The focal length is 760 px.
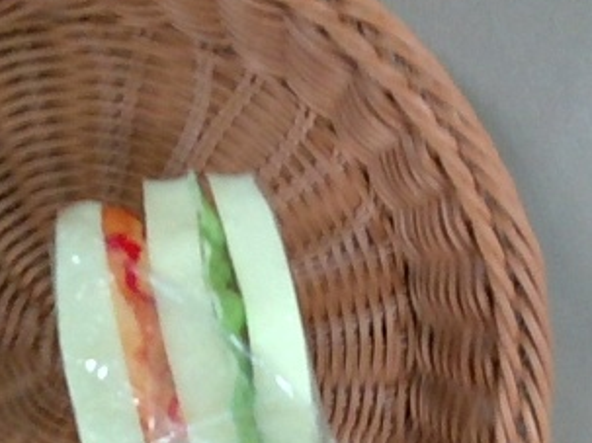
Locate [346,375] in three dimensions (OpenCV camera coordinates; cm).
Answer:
(1.7, 5.3, 25.6)

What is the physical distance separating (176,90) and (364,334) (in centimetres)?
10.0

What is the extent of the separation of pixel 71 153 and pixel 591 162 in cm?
17.2

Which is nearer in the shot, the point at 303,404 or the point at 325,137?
the point at 303,404

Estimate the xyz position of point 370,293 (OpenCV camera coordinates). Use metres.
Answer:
(0.025, 0.024, 0.252)

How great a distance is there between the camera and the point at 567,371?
0.264m

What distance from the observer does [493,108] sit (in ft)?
0.822

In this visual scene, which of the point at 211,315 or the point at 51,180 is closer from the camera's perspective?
the point at 211,315

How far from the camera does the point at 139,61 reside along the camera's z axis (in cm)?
24.6

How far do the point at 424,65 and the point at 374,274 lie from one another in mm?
79

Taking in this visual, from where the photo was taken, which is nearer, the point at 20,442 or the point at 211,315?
the point at 211,315

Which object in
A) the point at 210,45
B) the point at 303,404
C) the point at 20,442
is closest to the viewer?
the point at 303,404

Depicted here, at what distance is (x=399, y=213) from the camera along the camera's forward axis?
0.784 ft

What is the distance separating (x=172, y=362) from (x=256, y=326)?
1.6 cm

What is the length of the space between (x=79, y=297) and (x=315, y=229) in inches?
4.81

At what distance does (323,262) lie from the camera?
0.250m

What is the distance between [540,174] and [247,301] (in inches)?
5.89

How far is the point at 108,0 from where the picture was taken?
0.236 m

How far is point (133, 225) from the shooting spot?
14.3 cm

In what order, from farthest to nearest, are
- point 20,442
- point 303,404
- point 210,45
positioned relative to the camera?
point 20,442 → point 210,45 → point 303,404

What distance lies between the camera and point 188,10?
0.230 meters

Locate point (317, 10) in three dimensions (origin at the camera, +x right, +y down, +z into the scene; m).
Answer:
(0.006, -0.053, 0.199)

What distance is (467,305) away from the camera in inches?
8.67
